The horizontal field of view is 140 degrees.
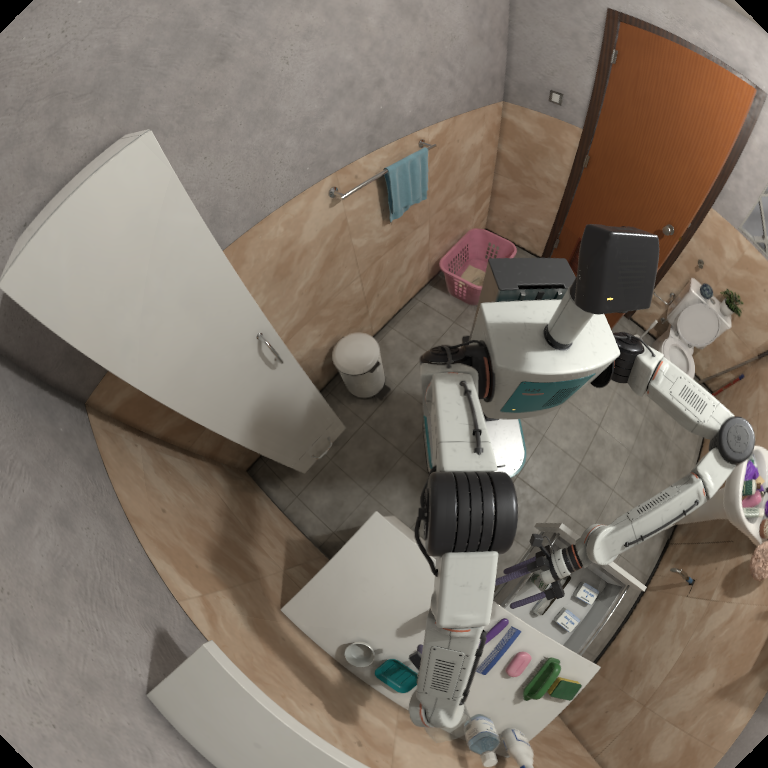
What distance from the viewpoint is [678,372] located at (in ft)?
1.64

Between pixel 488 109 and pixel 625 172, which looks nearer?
pixel 625 172

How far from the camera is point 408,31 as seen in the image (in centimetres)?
64.4

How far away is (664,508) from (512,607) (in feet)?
1.35

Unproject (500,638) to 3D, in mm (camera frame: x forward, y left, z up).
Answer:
(639, -330, -722)

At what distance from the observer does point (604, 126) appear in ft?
3.36

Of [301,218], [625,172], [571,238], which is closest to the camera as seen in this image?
[301,218]

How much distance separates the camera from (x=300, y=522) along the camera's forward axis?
1.63m

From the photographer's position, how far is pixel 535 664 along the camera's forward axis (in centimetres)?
58.1

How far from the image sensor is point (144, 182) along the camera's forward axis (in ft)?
1.08

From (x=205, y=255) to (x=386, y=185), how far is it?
93.8 cm

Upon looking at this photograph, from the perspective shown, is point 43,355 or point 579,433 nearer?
point 43,355

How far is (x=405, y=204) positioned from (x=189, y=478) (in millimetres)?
1505

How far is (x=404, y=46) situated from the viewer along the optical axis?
0.70m

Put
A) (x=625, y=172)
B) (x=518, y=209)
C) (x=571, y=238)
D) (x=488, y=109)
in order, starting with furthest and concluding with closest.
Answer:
(x=518, y=209) → (x=571, y=238) → (x=488, y=109) → (x=625, y=172)

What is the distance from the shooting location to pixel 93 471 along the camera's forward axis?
0.53m

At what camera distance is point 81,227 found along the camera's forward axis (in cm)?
28.1

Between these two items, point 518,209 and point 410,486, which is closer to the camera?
point 410,486

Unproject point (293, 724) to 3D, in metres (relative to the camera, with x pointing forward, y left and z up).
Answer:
(0.199, 0.107, -0.402)

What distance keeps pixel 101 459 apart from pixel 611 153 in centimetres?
263.6

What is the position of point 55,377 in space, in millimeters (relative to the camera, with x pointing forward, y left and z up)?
(553, 960, 19)

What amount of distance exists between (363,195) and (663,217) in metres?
1.60

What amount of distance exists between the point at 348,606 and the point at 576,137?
2.53 m
